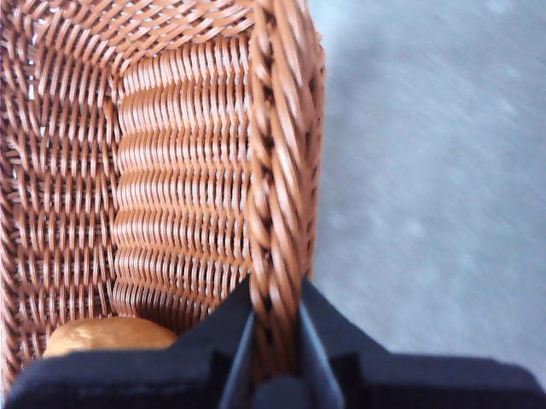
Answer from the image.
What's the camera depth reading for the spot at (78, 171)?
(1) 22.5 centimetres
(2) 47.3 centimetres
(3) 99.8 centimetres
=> (1)
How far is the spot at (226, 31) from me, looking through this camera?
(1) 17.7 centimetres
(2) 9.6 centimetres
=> (1)
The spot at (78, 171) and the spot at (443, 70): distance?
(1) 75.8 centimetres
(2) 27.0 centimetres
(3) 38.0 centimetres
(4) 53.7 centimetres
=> (2)
